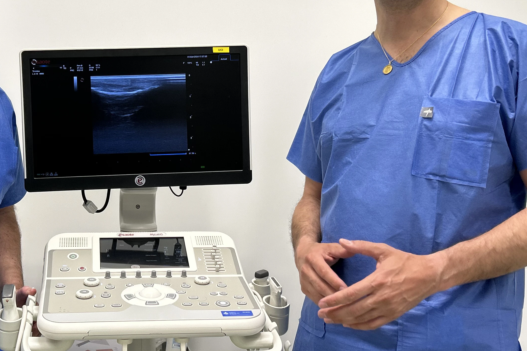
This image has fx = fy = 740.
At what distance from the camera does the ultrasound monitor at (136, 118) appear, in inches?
62.8 in

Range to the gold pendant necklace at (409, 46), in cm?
148.7 cm

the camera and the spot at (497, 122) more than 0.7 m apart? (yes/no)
yes

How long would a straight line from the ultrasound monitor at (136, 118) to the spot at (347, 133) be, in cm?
44.3 cm

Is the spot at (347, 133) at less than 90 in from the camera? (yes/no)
yes

